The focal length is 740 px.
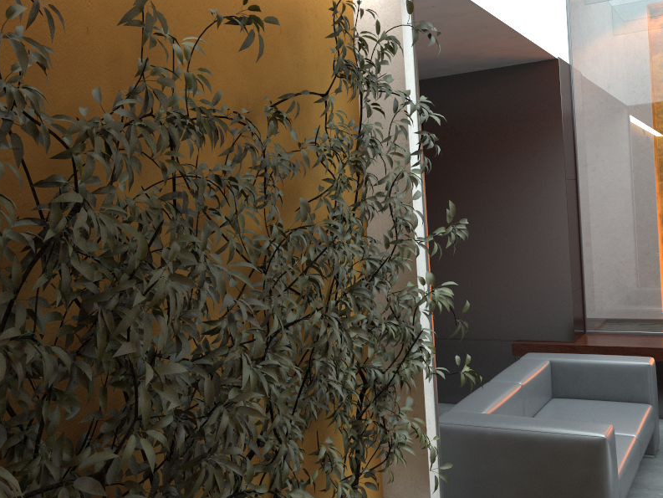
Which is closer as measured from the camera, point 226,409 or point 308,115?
point 226,409

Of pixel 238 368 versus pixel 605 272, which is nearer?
pixel 238 368

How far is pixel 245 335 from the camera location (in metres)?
2.01

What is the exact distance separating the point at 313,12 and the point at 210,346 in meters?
1.64

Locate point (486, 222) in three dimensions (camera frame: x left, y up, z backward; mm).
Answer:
(-1376, 238, -6572)

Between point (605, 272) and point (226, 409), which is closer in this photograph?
point (226, 409)

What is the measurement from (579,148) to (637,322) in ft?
5.28

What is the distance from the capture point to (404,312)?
3519 mm

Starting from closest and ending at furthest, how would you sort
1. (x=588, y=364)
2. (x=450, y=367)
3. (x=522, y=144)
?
(x=588, y=364)
(x=522, y=144)
(x=450, y=367)

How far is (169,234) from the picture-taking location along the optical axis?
239 centimetres

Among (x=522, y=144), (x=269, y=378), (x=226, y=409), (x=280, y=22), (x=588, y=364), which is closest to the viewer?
(x=226, y=409)

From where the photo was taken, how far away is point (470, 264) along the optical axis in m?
6.68

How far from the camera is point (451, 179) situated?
6707 mm

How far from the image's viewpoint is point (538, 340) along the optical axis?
641 centimetres

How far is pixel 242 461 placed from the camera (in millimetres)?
2162

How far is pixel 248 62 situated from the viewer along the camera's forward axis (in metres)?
2.79

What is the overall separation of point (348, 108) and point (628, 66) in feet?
12.8

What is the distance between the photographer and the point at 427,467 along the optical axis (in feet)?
11.5

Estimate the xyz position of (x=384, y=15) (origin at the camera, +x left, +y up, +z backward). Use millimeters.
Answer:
(-248, 1099, -3467)

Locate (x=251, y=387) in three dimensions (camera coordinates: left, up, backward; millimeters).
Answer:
(204, -350, -1894)

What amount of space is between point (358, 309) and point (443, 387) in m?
4.19

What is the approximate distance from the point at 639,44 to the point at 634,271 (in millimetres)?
1949

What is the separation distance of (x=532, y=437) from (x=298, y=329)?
1975 millimetres
